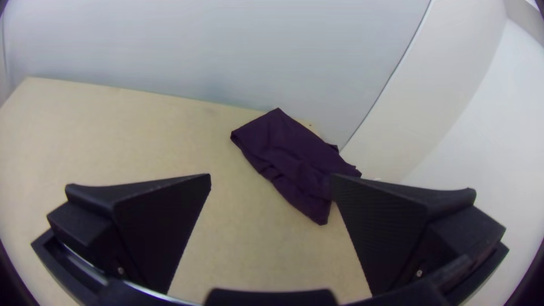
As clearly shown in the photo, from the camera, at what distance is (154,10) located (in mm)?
356

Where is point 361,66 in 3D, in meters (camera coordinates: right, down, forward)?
(0.300, -0.214, 0.585)

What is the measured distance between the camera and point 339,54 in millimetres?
543

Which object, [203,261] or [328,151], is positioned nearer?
[203,261]

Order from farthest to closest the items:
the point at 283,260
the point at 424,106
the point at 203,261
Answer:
the point at 424,106
the point at 283,260
the point at 203,261

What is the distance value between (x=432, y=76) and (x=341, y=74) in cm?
39.1

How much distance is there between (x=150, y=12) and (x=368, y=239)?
1.882 ft

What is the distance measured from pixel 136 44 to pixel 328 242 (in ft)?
2.17

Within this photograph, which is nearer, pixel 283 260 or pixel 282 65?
pixel 283 260

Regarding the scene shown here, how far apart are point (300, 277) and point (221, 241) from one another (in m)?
0.14

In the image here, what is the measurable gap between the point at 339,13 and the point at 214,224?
585 millimetres

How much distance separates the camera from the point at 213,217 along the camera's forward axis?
0.29 m

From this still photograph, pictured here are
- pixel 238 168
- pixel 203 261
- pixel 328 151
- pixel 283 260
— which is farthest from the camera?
pixel 328 151

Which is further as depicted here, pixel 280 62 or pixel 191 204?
pixel 280 62

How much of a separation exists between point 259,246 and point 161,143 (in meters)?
0.27

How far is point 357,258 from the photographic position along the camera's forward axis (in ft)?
0.97

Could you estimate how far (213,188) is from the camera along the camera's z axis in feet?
1.08

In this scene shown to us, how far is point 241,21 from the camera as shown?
43.5cm

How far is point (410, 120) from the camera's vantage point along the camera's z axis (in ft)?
2.36

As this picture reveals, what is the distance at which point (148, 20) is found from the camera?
0.37m

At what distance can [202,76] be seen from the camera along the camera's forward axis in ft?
1.68

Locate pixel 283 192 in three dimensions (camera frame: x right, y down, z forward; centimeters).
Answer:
(2.1, 12.0, 36.0)

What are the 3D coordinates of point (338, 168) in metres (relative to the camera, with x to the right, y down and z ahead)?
(0.142, 0.084, 0.399)
